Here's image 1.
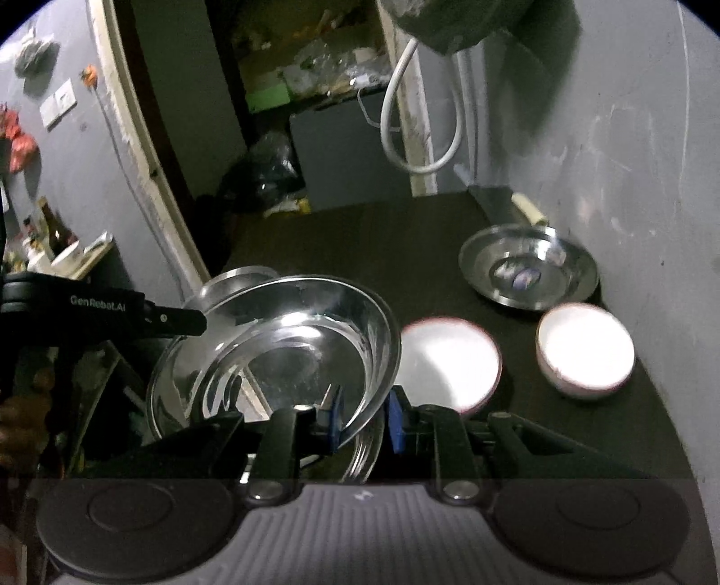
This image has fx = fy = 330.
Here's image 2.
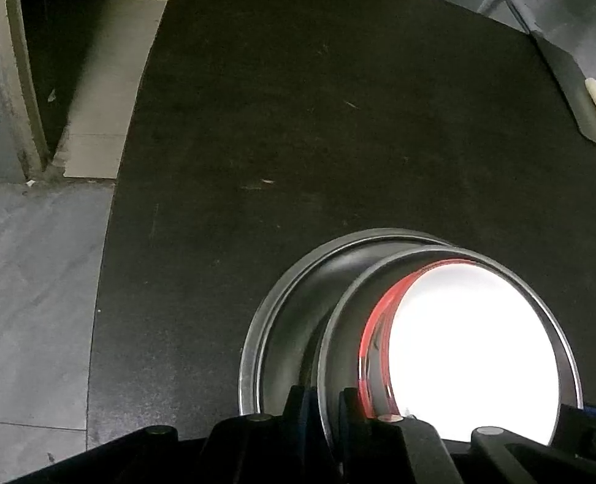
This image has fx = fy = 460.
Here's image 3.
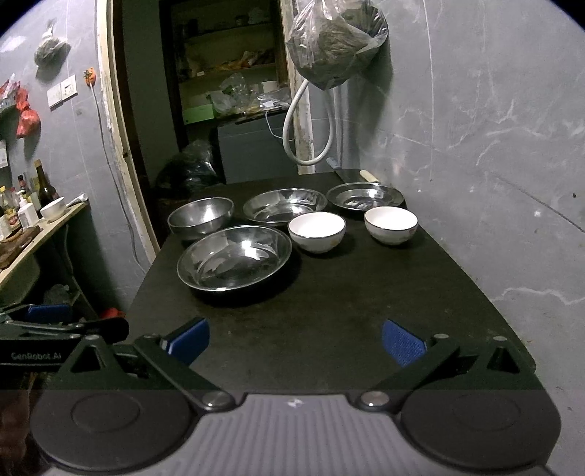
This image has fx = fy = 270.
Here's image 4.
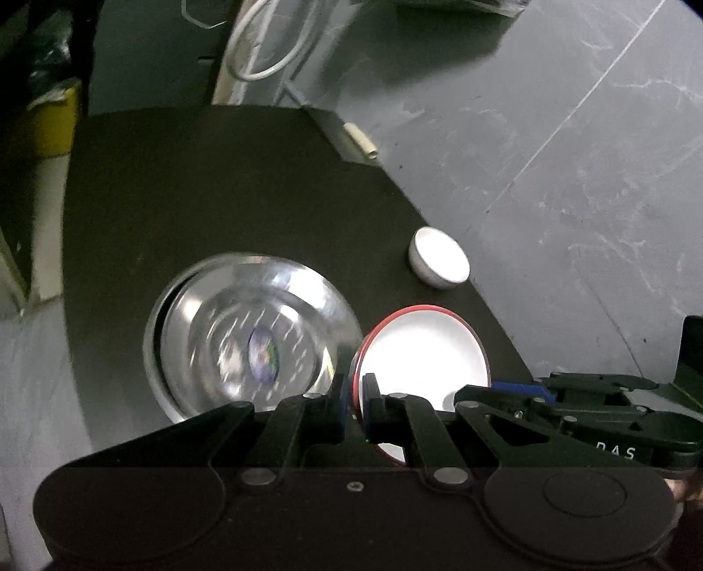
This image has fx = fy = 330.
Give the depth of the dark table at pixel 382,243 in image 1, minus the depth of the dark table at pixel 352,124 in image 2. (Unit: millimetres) 141 millimetres
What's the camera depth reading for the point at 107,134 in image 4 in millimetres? approx. 300 millimetres
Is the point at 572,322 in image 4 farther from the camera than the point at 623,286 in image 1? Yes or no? yes
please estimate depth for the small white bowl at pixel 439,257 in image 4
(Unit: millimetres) approx. 386 millimetres
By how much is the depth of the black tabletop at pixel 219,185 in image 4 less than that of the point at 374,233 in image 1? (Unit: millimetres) 130 millimetres
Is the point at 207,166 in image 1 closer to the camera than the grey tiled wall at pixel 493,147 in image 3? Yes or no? no
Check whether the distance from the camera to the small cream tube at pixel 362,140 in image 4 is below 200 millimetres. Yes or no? no
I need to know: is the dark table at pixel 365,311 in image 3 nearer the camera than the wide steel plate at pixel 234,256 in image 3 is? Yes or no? yes
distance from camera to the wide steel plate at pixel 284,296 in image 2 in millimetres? approx. 188 millimetres
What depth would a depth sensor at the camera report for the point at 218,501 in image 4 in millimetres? approx. 47 millimetres
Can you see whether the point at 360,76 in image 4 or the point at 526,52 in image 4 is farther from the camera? the point at 360,76 in image 4
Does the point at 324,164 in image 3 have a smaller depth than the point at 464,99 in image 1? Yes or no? no
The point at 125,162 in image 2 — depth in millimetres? approx. 241 millimetres
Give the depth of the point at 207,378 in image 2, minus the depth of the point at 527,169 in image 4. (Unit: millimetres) -152 millimetres
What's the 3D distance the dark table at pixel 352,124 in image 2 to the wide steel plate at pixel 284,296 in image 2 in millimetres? approx. 157 millimetres
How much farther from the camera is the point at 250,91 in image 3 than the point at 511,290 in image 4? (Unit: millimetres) 1477 millimetres
